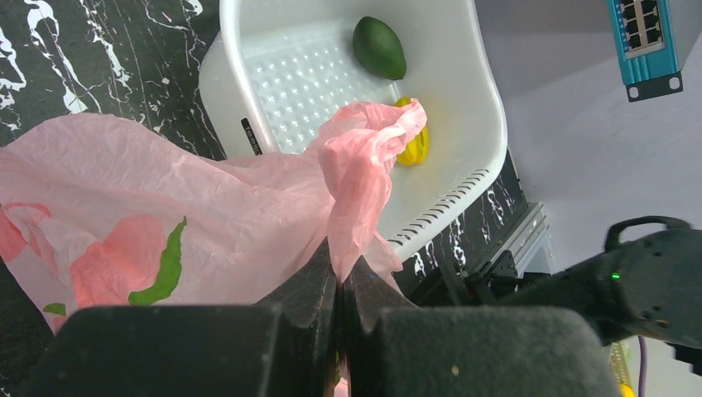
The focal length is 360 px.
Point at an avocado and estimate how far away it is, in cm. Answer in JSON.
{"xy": [378, 51], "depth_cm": 47.4}
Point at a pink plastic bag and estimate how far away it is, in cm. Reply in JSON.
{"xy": [142, 223], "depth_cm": 20.5}
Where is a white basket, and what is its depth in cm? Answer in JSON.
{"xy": [281, 72], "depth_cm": 42.7}
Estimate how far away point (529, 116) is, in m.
0.765
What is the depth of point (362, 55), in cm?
48.1
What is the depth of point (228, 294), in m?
0.174
